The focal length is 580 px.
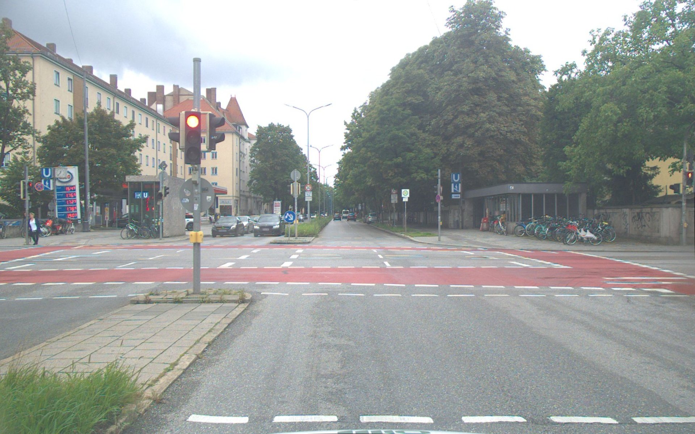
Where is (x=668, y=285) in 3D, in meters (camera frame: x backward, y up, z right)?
(-12.52, -1.47, 6.74)

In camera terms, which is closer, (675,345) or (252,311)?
(675,345)

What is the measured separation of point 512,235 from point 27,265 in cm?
2624

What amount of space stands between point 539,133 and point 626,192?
941 cm

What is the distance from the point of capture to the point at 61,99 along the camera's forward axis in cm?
6155

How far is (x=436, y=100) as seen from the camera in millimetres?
49478

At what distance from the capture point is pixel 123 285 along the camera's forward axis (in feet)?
42.1

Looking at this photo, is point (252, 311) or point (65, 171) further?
point (65, 171)

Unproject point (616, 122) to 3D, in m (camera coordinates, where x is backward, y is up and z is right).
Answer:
(-27.30, 4.06, 12.32)

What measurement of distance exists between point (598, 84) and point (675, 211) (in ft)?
22.9

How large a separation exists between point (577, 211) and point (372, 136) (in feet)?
58.2

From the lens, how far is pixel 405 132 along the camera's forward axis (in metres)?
47.2

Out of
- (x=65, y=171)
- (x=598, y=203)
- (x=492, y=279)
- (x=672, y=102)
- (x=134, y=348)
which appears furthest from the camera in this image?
(x=65, y=171)

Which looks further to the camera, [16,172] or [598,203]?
[16,172]

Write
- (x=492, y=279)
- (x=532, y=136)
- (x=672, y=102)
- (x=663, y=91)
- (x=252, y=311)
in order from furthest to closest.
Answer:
1. (x=532, y=136)
2. (x=672, y=102)
3. (x=663, y=91)
4. (x=492, y=279)
5. (x=252, y=311)

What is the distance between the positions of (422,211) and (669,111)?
1736 inches

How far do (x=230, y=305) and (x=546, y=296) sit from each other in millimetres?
5854

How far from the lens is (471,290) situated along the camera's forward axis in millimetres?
11720

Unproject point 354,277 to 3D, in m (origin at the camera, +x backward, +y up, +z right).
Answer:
(-14.04, -1.47, 0.04)

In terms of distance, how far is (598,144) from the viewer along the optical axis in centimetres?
2918

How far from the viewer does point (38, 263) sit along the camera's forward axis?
62.4 feet

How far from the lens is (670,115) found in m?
28.6

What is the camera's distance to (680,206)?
27593 mm
